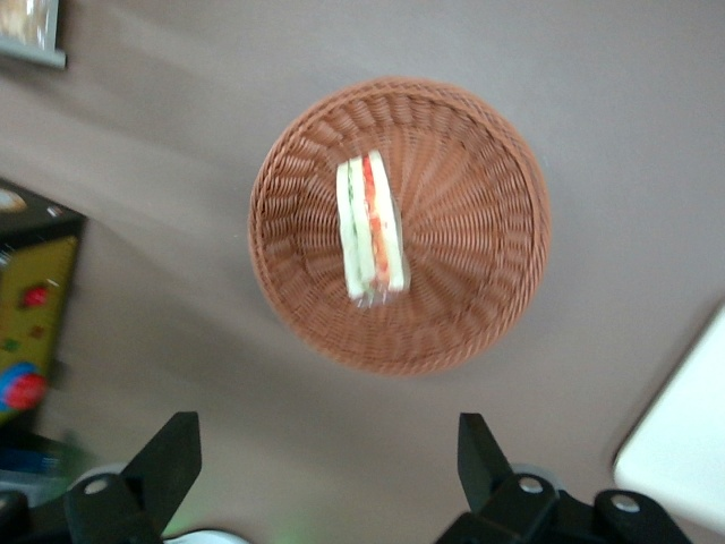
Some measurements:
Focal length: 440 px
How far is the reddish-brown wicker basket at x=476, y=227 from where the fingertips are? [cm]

About 34.0 centimetres

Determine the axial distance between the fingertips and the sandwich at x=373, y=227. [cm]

About 23.9 centimetres

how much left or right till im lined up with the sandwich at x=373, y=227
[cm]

2.0 centimetres to the right

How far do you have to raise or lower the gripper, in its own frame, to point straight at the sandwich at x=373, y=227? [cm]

5.8 centimetres up

